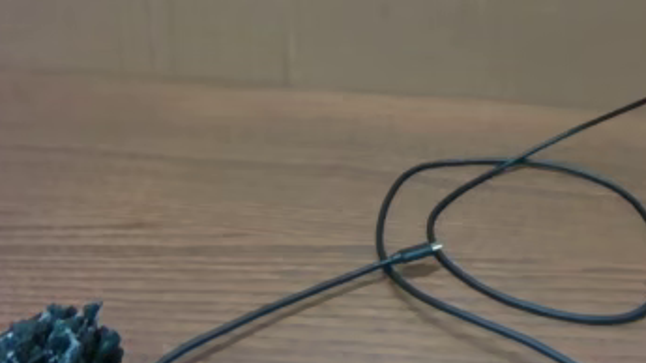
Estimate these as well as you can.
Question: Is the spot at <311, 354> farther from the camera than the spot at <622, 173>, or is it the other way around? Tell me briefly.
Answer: Farther: the spot at <622, 173>

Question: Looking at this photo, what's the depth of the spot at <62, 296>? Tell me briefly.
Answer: Looks like 38.5 cm.

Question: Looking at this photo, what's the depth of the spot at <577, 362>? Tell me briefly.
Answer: Approximately 32.1 cm.

